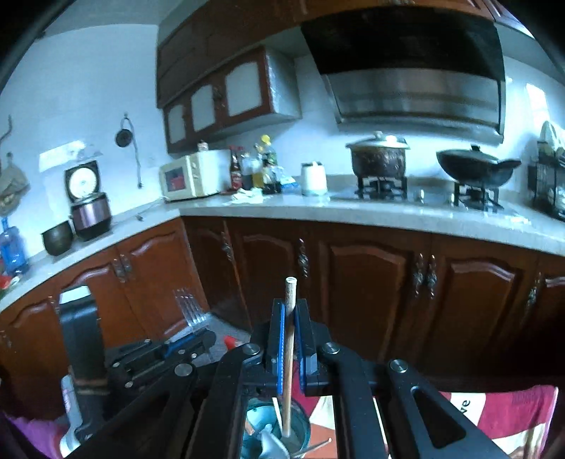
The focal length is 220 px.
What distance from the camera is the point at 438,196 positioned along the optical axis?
0.608 m

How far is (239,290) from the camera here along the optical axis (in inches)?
42.55

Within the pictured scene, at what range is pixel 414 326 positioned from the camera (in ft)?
2.039

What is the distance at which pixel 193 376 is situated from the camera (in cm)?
6.5

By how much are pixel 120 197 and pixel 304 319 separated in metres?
1.659

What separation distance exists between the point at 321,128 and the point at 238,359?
1.251 metres

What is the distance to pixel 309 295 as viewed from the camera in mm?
832

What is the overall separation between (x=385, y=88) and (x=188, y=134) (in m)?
1.247

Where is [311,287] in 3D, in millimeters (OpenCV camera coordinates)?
(102, 136, 810)

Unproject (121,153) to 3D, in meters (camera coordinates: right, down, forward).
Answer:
(-1.172, -0.701, 1.123)

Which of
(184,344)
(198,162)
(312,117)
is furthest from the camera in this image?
(198,162)

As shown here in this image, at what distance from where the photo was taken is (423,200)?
0.581 meters

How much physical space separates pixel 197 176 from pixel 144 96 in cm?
94.7

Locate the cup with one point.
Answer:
(279, 428)

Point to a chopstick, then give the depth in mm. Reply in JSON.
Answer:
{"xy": [289, 356], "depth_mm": 114}

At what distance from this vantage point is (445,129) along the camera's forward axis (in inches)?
27.81

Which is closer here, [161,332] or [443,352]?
[443,352]

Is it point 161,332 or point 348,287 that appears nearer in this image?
point 348,287

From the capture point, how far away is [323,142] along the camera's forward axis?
1.096m
